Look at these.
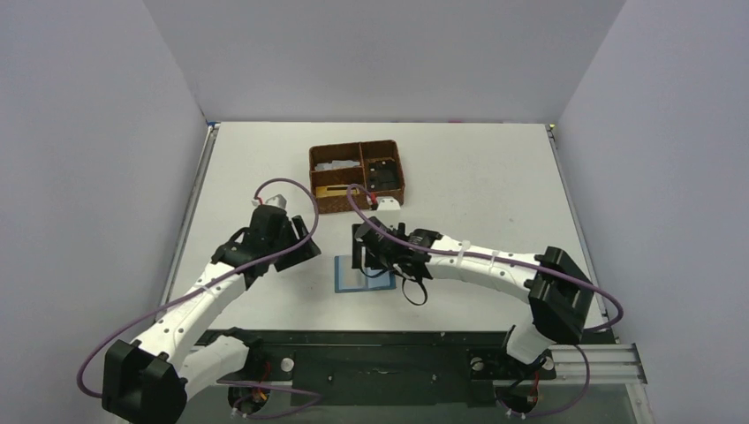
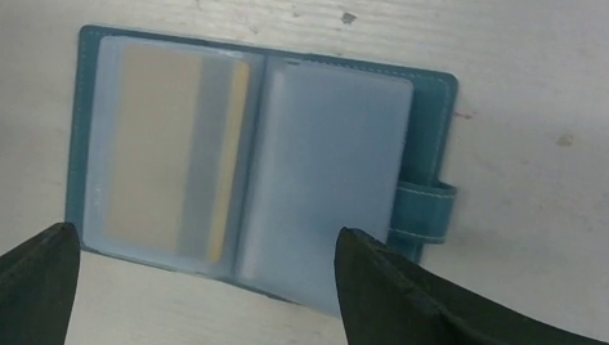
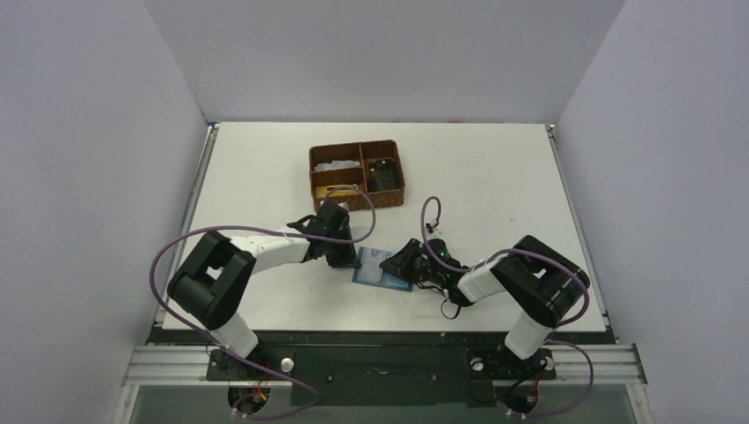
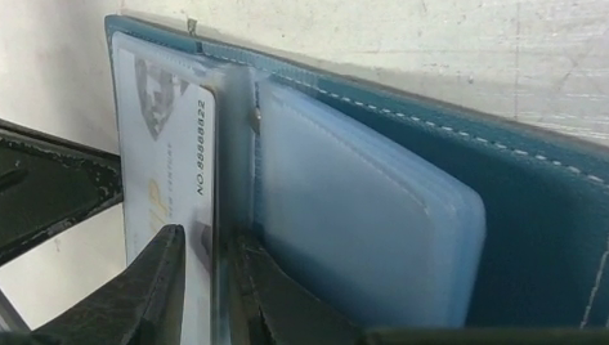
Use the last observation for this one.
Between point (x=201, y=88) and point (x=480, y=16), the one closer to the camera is point (x=480, y=16).
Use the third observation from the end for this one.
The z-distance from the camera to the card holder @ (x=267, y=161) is 23 centimeters.
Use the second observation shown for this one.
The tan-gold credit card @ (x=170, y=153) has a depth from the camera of 23 centimeters.
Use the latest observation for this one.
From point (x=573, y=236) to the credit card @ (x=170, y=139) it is 10 centimeters.
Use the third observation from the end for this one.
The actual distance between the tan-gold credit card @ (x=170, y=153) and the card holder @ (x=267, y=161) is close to 4 centimeters.
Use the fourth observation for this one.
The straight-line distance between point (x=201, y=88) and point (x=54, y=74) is 15 centimeters.
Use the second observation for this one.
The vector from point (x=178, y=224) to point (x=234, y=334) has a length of 6 centimeters.
